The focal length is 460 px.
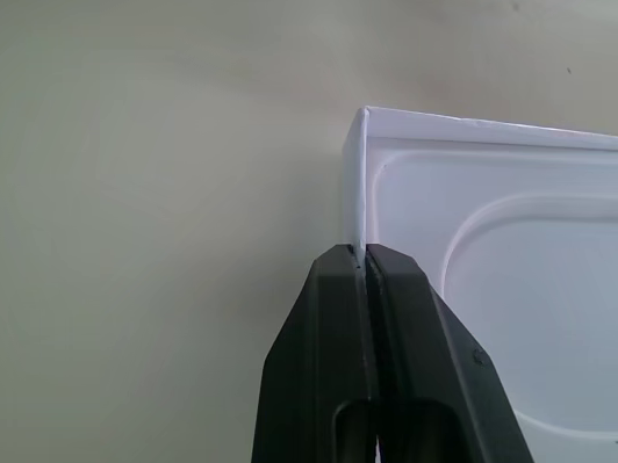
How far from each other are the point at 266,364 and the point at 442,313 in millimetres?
27

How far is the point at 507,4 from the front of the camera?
17.0cm

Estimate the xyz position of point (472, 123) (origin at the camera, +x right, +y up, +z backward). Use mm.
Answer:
(43, 29, -120)

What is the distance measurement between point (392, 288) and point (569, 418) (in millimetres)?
61

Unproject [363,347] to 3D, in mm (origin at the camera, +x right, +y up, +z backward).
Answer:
(7, -16, -62)

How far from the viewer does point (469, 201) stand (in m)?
0.116

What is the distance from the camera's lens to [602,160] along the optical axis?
0.410 feet

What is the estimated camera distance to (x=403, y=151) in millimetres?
119

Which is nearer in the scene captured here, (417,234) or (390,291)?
(390,291)

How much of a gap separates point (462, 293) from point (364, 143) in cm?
4.3

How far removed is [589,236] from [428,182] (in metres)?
0.048

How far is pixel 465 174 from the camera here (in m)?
0.118

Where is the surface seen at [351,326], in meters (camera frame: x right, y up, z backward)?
(0.006, -0.013, -0.065)

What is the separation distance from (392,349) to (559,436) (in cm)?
6.1

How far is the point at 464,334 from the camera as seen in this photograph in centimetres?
6.6

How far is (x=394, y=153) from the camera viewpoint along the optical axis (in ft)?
0.391

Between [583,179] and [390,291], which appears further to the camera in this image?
[583,179]

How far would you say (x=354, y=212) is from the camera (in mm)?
99

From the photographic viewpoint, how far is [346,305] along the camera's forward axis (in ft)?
0.225

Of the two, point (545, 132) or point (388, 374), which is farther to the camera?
point (545, 132)

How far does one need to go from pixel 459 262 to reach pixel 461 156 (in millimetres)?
29
